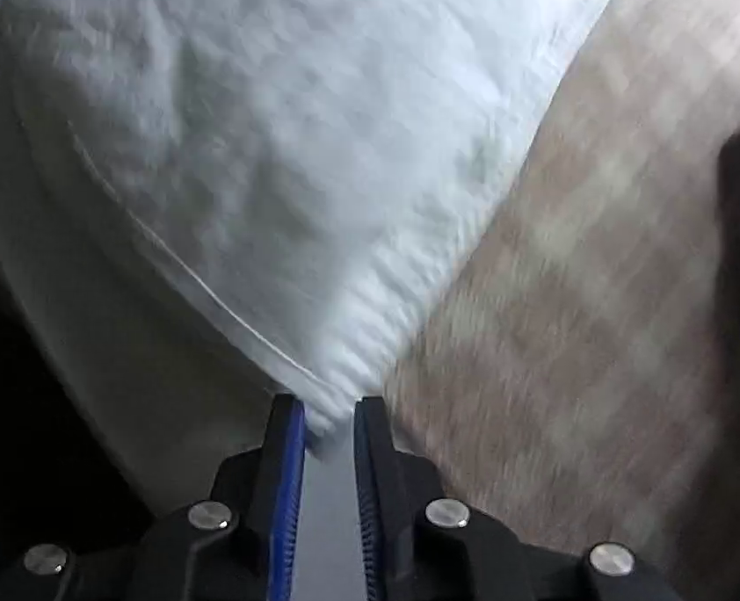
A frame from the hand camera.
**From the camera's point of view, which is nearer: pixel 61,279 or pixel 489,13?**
pixel 61,279

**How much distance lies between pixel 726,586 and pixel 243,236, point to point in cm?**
22.4

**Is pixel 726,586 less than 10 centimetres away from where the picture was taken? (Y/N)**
N

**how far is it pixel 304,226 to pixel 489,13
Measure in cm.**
11.7

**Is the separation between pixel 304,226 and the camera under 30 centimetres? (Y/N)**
Y

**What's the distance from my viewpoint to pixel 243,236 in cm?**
14.8

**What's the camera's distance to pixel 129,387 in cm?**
15.0

